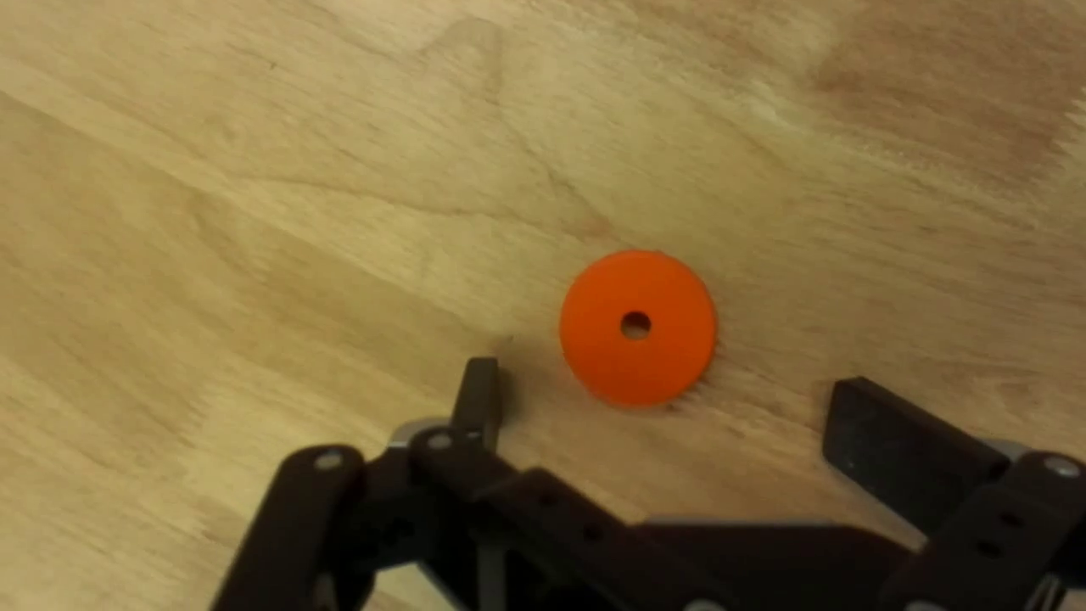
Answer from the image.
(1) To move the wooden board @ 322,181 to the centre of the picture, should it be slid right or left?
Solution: right
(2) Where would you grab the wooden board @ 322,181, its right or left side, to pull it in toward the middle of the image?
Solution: right
